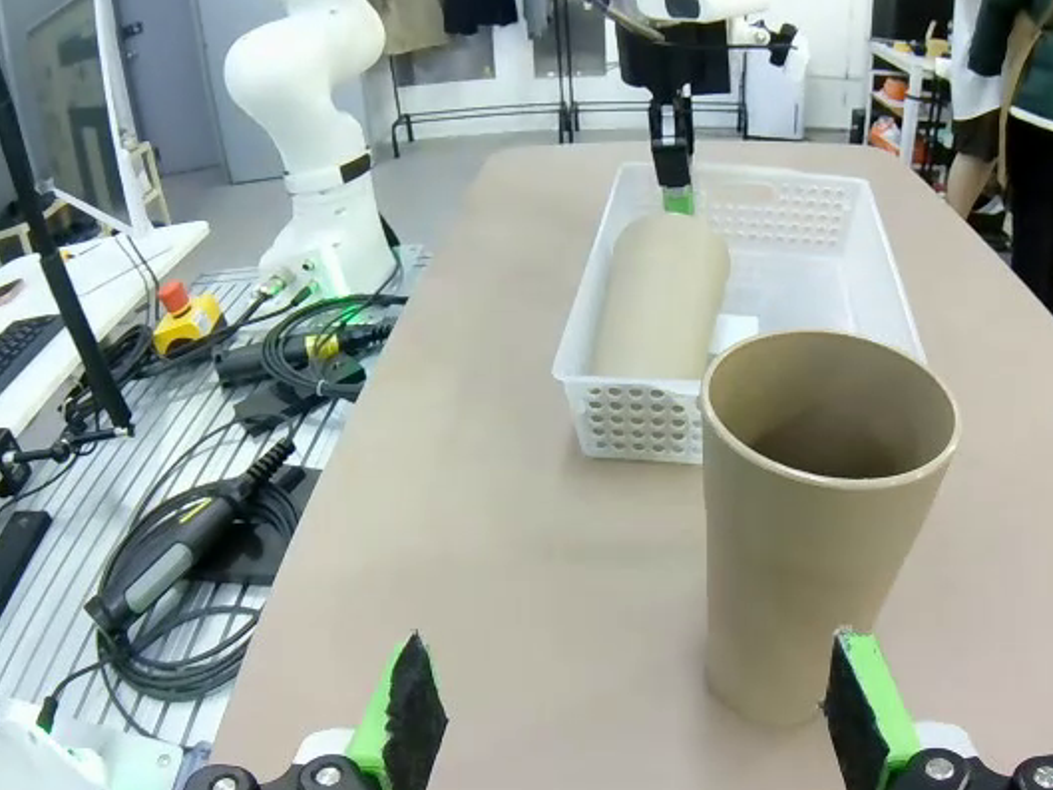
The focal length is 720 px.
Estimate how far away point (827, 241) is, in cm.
60.2
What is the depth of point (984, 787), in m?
0.086
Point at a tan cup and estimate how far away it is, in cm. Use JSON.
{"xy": [831, 430], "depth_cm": 27.8}
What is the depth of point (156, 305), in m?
0.925
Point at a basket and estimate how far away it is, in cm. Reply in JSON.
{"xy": [813, 265], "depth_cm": 61.9}
